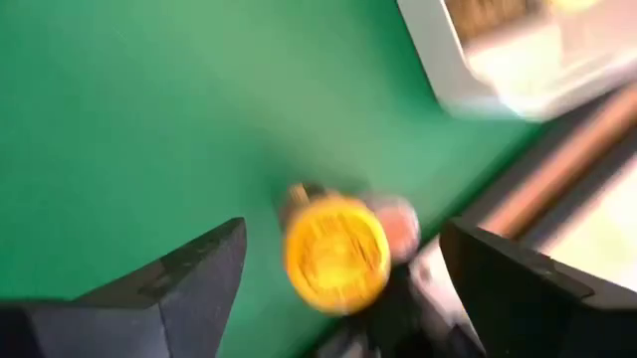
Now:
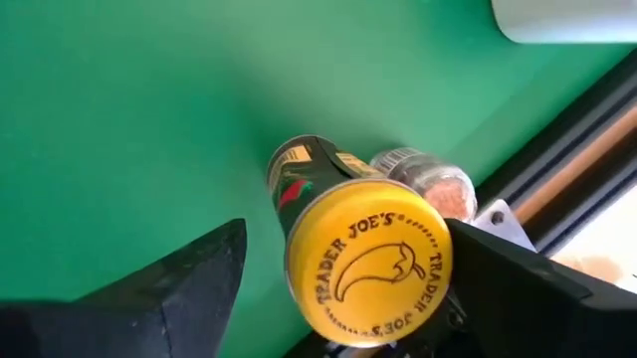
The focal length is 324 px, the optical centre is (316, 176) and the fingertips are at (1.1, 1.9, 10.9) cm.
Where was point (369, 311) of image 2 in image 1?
[335, 283]
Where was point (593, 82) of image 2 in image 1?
[511, 156]
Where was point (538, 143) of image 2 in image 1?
[475, 199]
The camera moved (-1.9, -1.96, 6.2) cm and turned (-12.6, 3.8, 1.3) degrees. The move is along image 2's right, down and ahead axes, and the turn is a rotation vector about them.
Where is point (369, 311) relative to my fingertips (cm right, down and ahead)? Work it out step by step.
In image 1: (335, 283)
Lens distortion: small
With the camera's turn undone = (335, 283) rotated by (12.6, -3.8, -1.3) degrees = (315, 208)
Disparity in y = 208 - 311 = -103 px
Pixels from centre = 208 - 176 = 32 px
Depth = (focal length * move down - pixels from centre * move ahead) / disparity = (324 * (-1.96) - 32 * 6.2) / (-103) = (-635.04 - 198.4) / (-103) = -833.44 / (-103) = 8.1 cm
Right of the camera = (x - centre x) * depth / focal length = (369 - 316) * 8.1 / 324 = 1.3 cm
Down from the camera = (y - centre y) * depth / focal length = (311 - 176) * 8.1 / 324 = 3.4 cm
Offset = (right, down, depth) - fingertips = (1.3, 3.4, 8.1) - (1.1, 1.9, 10.9) = (0.2, 1.5, -2.8) cm
Would closing now pinch that exact spot? maybe
